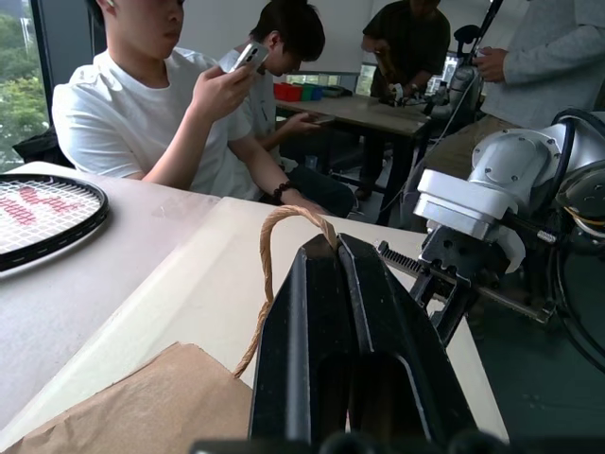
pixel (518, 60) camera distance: 1035 mm
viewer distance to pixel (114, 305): 366 mm
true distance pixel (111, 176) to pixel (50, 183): 148 mm
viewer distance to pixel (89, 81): 737 mm
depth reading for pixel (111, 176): 695 mm
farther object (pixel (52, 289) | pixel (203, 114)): pixel (203, 114)
